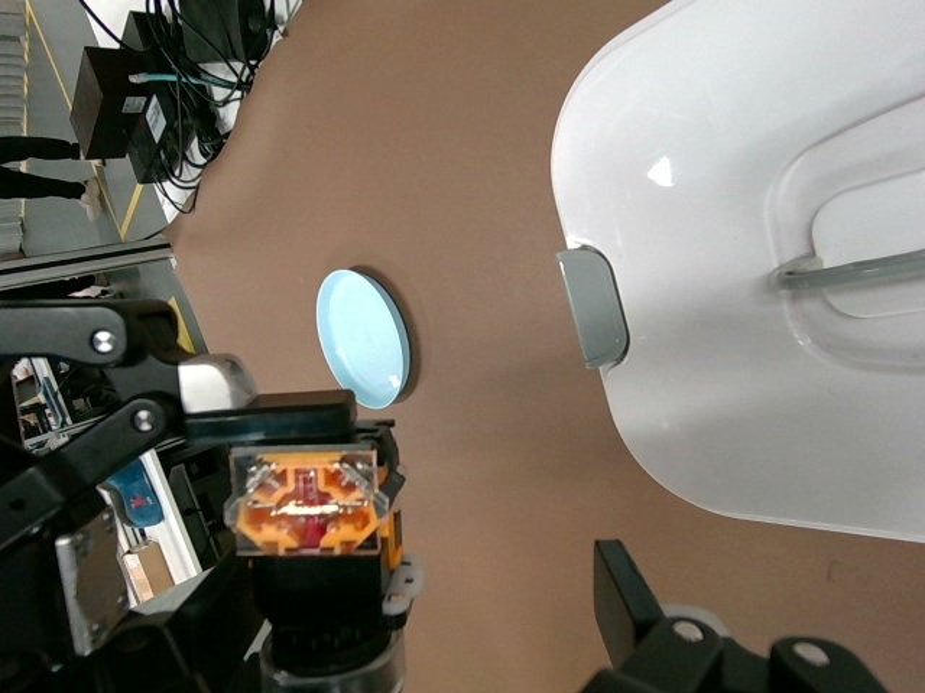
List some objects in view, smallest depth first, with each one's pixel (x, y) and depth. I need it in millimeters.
- light blue plate: [362, 331]; 734 mm
- black power supply box: [106, 104]; 903 mm

